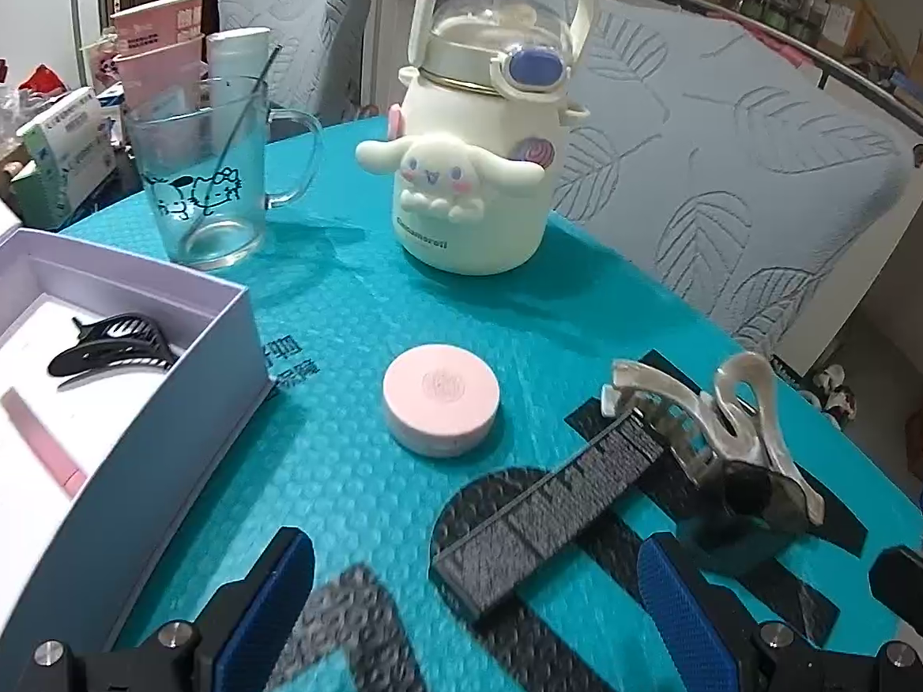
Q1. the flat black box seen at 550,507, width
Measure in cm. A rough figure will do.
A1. 3

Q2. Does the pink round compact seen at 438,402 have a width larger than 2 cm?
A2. yep

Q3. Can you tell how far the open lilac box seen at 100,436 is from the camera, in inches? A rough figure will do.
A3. 7

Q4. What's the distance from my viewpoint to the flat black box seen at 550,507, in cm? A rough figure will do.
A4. 18

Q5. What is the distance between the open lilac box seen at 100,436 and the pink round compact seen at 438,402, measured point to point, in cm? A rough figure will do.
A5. 17

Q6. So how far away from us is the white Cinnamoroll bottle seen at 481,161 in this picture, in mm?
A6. 206

